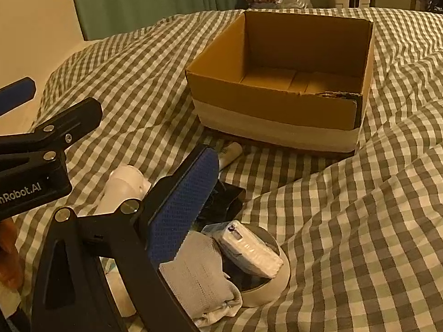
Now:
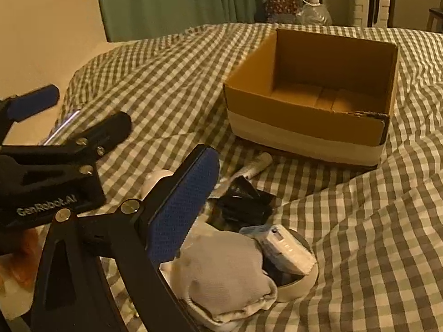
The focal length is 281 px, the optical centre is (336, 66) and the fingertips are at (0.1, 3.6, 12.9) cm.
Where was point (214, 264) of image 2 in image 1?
[173, 267]
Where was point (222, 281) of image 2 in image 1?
[180, 285]
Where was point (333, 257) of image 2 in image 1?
[305, 256]
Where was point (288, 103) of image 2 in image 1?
[255, 88]
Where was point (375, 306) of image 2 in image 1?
[350, 316]
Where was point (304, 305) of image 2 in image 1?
[272, 312]
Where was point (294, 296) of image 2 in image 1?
[263, 301]
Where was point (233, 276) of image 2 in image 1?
[189, 280]
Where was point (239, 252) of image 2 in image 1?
[194, 253]
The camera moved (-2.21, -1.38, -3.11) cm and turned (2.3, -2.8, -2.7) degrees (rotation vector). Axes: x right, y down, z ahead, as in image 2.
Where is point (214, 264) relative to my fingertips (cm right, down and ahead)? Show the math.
Same point in image 1: (173, 267)
Lens distortion: too large to triangulate
Depth ≈ 16.3 cm
Right of the camera ≈ -9.5 cm
Down from the camera ≈ 15.4 cm
From the fingertips = (right, down, depth) - fingertips = (-9.5, 15.4, 16.3) - (0.1, 3.6, 12.9) = (-9.6, 11.8, 3.4) cm
Between the fingers? no
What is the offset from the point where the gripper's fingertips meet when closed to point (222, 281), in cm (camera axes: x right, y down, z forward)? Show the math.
Same point in image 1: (180, 285)
Lens distortion: too large to triangulate
Depth ≈ 15.3 cm
Right of the camera ≈ -8.6 cm
Down from the camera ≈ 16.3 cm
From the fingertips = (right, down, depth) - fingertips = (-8.6, 16.3, 15.3) - (0.1, 3.6, 12.9) = (-8.7, 12.7, 2.4) cm
Between the fingers? no
